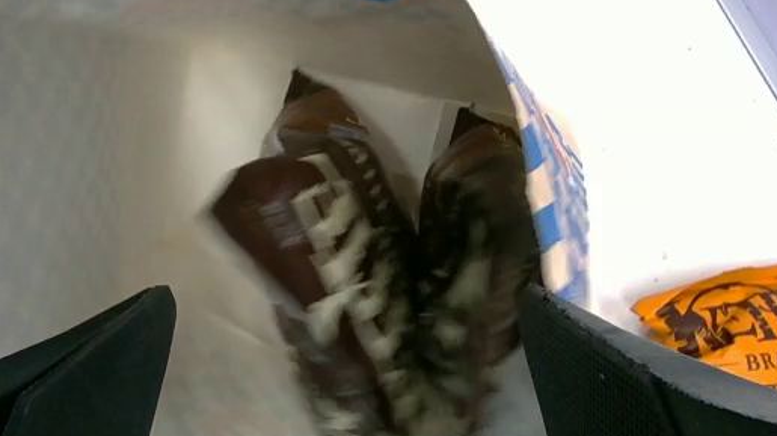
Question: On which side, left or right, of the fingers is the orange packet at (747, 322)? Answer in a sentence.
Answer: For the orange packet at (747, 322), it's right.

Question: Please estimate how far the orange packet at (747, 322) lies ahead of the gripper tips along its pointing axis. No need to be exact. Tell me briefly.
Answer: 12 cm more.

